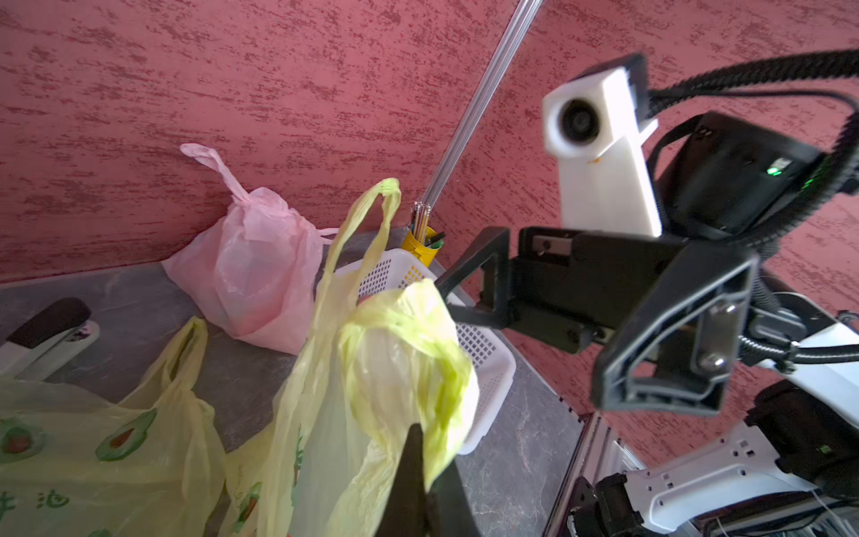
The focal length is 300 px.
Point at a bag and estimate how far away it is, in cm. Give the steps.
Pixel: (246, 269)
Edges: (219, 326), (258, 188)
Size in the image = √((258 - 219)² + (326 - 188)²) = 143 px
Real size ≈ 20.7 cm
Distance from the camera = focal length × real size / size in the image = 300 × 20.7 / 143 = 43.4 cm
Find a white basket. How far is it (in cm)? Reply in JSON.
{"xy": [398, 271], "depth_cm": 69.4}
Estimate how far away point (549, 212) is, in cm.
77.4
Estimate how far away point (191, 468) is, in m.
0.33
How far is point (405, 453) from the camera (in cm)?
7.9
